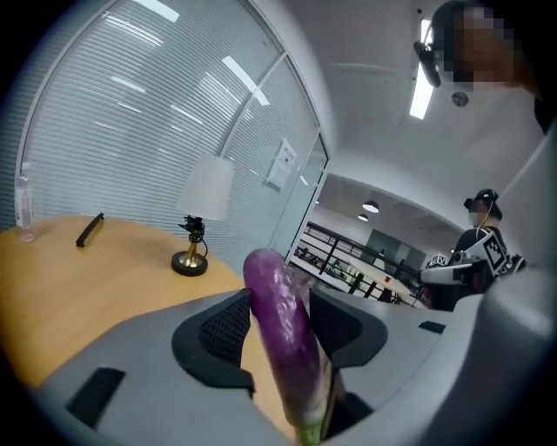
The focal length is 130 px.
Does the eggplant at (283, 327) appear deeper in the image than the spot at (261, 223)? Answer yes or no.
No
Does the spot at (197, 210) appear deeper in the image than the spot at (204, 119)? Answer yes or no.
No
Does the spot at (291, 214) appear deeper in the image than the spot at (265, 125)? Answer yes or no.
Yes
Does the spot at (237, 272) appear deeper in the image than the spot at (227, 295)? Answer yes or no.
Yes
